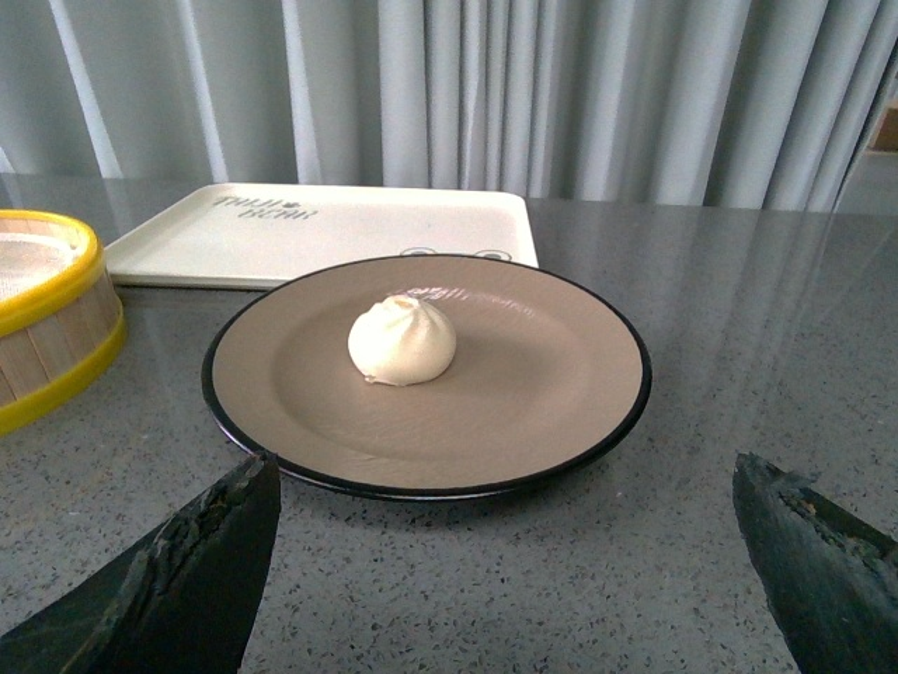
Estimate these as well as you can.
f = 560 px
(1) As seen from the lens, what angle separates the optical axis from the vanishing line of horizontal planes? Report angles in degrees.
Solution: 29
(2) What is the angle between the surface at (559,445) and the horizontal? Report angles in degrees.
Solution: 21
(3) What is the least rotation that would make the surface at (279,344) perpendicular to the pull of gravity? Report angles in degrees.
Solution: 31
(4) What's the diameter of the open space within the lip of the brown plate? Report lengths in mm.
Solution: 204
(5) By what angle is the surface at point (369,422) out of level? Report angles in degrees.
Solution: 2
